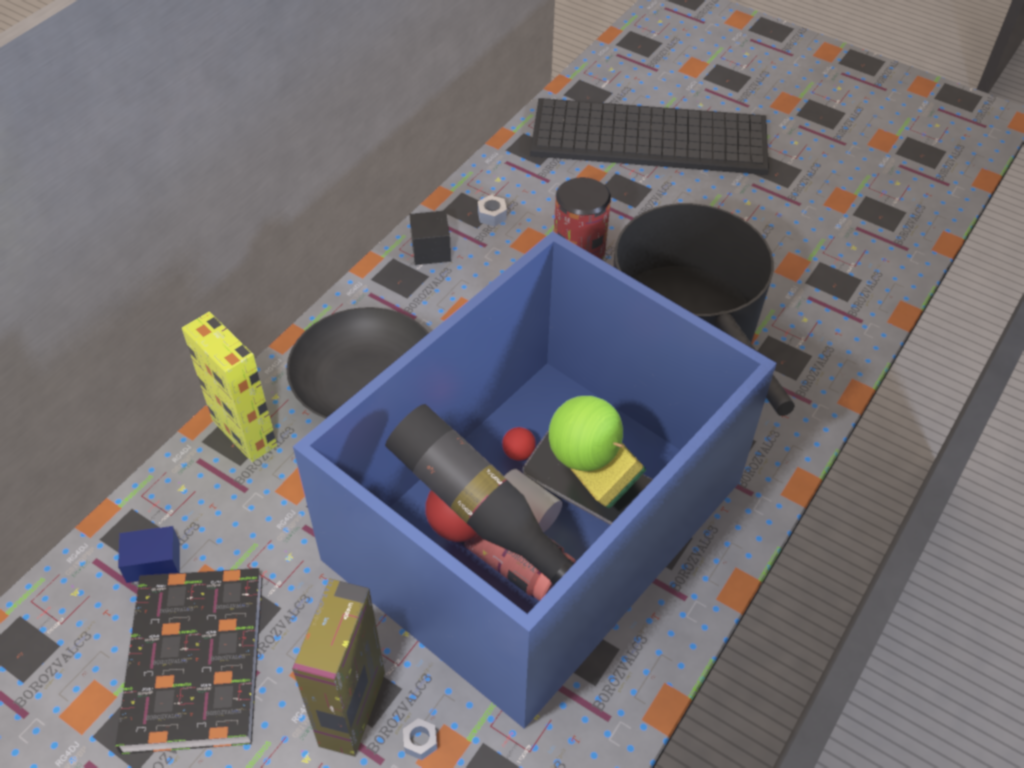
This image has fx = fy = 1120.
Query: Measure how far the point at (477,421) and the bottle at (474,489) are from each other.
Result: approximately 27 cm
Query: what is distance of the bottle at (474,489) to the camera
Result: approximately 110 cm
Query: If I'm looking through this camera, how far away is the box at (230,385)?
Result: approximately 123 cm
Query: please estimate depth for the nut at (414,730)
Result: approximately 113 cm
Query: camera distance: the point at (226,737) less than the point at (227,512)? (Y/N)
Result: Y
